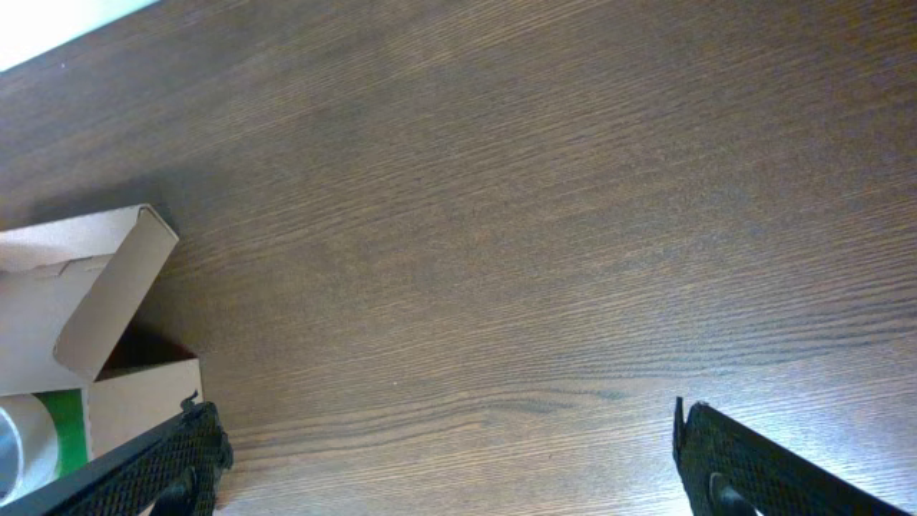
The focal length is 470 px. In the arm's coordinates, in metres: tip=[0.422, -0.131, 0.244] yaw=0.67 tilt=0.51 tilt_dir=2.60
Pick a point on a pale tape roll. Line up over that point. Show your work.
Pale tape roll: pixel (26, 423)
Going straight down, the gripper lands at: (521, 318)
Error right in the picture: about -0.364 m
Error up in the picture: about -0.081 m
Picture right, in the arm's axes = (cos(yaw), sin(yaw)) = (cos(0.67), sin(0.67)) = (0.784, 0.621)
Picture up, in the arm's axes = (-sin(yaw), cos(yaw)) = (-0.621, 0.784)
Move = error right * picture right + error up * picture up = -0.364 * (0.784, 0.621) + (-0.081) * (-0.621, 0.784) = (-0.235, -0.290) m
Goal = tip + move = (0.422, -0.131) + (-0.235, -0.290) = (0.187, -0.421) m
Length of the move = sqrt((-0.235)^2 + (-0.290)^2) = 0.373 m
Already lined up (within 0.02 m)? 0.373 >= 0.02, so no
